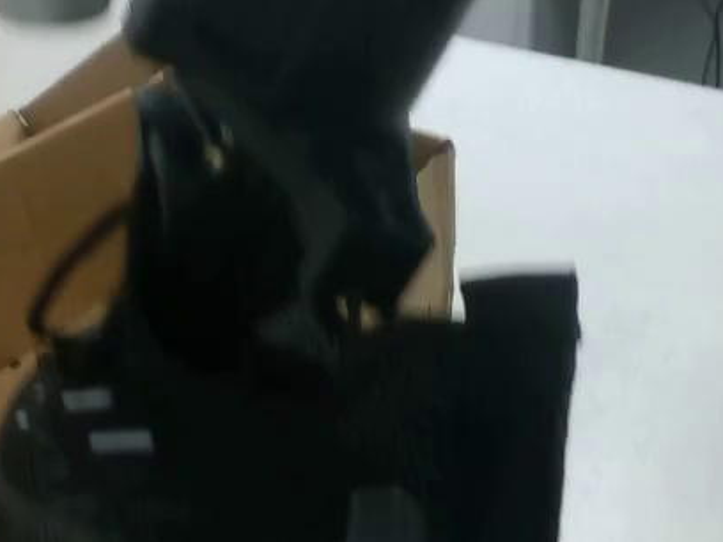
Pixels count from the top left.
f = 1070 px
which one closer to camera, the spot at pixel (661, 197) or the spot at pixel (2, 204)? spot at pixel (2, 204)
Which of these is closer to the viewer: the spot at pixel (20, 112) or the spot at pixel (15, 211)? spot at pixel (15, 211)
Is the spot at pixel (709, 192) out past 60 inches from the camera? no
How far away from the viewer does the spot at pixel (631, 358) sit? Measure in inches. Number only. 24.3
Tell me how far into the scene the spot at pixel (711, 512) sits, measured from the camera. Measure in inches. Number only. 20.4
